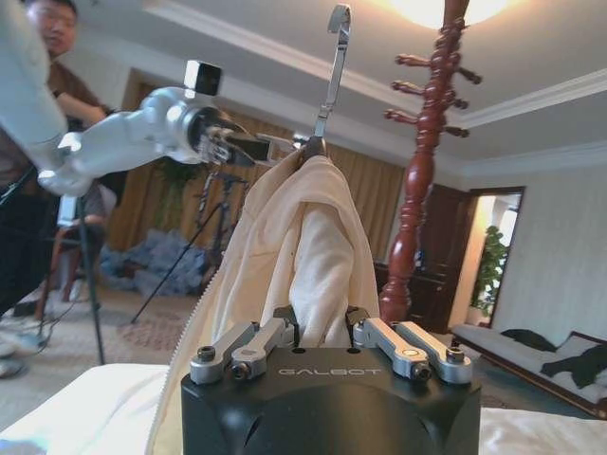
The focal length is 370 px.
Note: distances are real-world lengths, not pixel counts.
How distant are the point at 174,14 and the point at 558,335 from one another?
4726 millimetres

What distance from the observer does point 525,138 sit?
13.131ft

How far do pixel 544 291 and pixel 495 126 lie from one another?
181.6 centimetres

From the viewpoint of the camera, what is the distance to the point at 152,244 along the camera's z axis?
3.883 meters

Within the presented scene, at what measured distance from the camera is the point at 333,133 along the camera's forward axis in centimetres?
480.5

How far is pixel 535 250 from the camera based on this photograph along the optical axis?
13.466 ft

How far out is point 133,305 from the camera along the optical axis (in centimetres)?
311.7

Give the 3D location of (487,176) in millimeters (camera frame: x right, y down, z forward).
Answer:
(2583, -750, 5070)

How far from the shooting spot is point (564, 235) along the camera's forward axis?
12.546 ft

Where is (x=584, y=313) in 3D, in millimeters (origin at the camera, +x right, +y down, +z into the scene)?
(2676, 771, 3457)

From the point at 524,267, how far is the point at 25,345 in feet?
14.995

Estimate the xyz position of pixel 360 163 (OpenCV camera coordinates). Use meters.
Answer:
(0.929, -1.032, 5.653)

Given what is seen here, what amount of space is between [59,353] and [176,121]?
1977 mm

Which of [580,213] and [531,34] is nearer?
[531,34]

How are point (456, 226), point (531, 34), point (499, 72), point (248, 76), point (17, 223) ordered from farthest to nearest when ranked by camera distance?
point (456, 226) > point (248, 76) > point (499, 72) > point (531, 34) > point (17, 223)

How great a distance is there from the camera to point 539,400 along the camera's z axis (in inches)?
126.46

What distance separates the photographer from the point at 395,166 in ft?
19.038

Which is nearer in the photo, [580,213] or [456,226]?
[580,213]

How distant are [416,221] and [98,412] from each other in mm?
868

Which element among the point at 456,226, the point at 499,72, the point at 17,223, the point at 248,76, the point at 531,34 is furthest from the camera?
the point at 456,226

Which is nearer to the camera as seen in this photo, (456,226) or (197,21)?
(197,21)

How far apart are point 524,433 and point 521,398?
287.4 cm

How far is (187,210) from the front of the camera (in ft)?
15.113
